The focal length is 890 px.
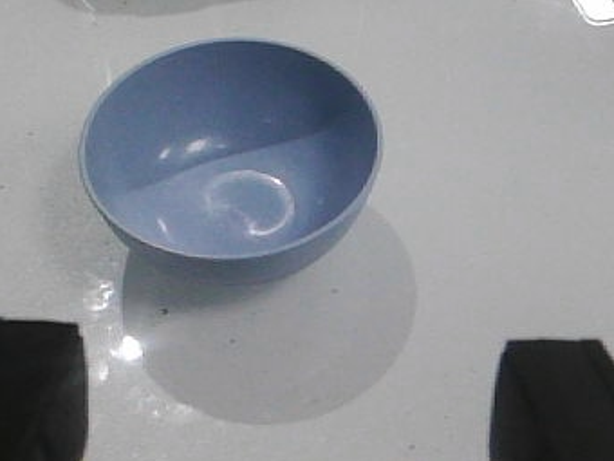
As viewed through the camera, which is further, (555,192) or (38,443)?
(555,192)

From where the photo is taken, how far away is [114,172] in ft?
1.356

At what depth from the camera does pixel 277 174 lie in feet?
1.450

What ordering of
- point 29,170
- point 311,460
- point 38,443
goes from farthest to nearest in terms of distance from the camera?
point 29,170 > point 311,460 > point 38,443

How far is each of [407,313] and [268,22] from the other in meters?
0.213

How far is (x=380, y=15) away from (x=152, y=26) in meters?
0.136

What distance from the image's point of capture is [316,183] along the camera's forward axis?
17.01 inches

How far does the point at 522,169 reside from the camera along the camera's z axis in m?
0.454

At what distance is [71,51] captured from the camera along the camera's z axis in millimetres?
511

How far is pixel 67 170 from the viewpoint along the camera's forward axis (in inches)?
17.96

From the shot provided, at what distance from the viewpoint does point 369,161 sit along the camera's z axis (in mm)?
392

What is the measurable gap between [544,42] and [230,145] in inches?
7.80

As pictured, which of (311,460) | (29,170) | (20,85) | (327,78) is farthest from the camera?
(20,85)

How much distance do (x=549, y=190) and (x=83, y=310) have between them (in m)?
0.232

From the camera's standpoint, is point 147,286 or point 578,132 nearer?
point 147,286

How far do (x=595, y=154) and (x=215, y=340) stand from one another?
0.714 feet

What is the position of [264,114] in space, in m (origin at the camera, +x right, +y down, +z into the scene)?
(-0.022, -0.059, 0.448)

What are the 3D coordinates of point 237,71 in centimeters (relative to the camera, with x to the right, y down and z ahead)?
(-3.5, -7.9, 43.9)

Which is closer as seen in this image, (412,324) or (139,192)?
(412,324)

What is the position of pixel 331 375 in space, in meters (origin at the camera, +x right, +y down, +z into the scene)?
(0.010, 0.062, 0.385)

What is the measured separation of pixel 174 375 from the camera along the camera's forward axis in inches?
15.15

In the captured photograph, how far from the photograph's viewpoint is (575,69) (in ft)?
1.636

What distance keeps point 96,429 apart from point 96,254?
3.53 inches
